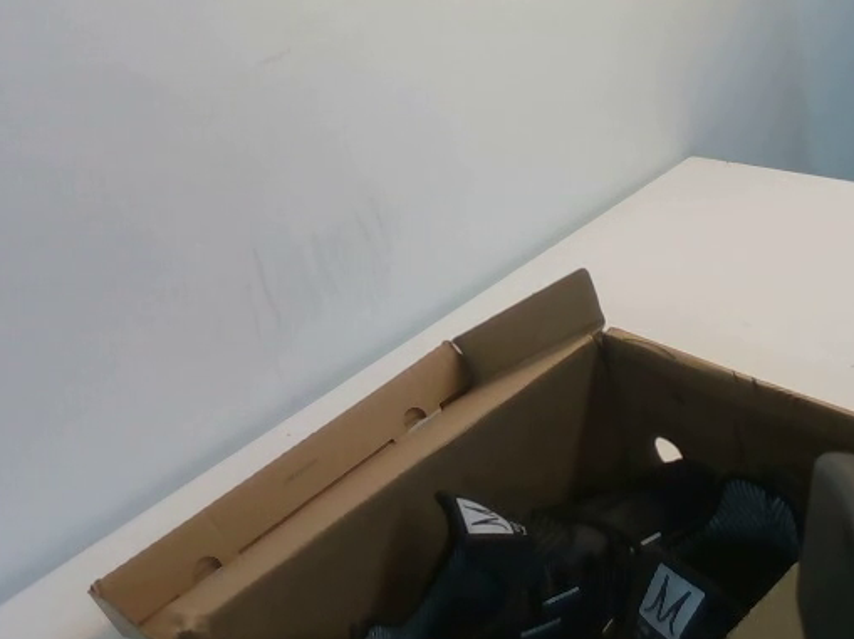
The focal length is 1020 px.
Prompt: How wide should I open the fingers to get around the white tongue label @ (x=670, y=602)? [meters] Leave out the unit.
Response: 0.024

